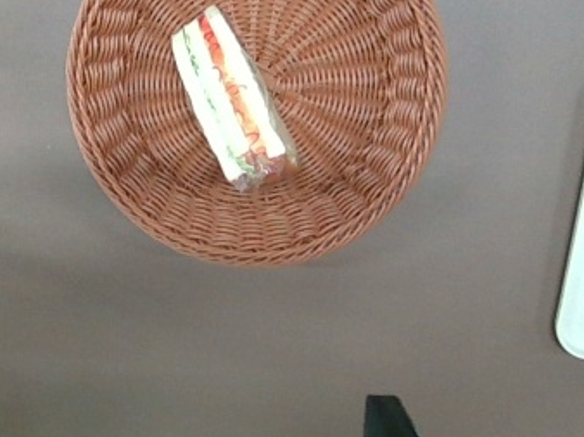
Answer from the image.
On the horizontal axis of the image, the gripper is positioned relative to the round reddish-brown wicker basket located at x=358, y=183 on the left.
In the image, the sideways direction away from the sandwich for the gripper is left.
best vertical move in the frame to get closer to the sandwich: up
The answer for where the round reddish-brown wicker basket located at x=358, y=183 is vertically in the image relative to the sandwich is down.
